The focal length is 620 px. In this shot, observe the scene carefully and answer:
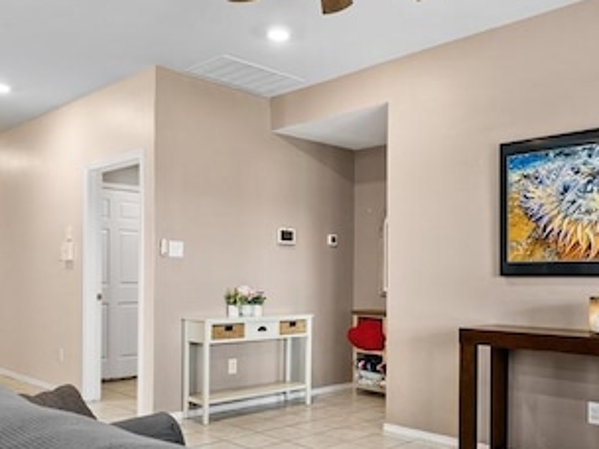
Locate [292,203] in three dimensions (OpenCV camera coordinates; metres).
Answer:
(-0.06, -0.18, 5.84)

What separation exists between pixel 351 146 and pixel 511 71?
254cm

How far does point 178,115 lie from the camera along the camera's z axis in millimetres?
5021

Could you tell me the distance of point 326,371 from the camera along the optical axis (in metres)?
5.99

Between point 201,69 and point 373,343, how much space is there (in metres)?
2.73

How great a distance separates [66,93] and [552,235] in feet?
14.0

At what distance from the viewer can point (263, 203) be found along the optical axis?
18.4 ft

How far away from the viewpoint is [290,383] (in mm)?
5638

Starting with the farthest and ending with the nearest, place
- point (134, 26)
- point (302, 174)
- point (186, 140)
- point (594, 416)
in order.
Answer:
1. point (302, 174)
2. point (186, 140)
3. point (134, 26)
4. point (594, 416)

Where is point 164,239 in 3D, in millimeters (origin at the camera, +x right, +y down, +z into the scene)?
(-1045, 129, 4871)

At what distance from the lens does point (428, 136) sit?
4319 millimetres

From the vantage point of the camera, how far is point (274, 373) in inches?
223

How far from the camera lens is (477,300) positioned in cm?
394

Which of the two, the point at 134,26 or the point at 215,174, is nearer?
the point at 134,26

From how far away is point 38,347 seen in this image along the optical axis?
6.11 metres

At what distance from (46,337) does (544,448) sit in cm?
463

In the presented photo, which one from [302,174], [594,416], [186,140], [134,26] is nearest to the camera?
[594,416]

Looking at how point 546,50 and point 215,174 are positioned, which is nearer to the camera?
point 546,50

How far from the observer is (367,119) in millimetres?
5135

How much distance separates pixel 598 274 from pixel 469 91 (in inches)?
57.6

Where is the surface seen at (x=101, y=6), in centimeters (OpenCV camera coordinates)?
(-117, -128, 386)

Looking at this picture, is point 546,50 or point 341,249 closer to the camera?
point 546,50

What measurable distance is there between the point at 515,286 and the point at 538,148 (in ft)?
2.77
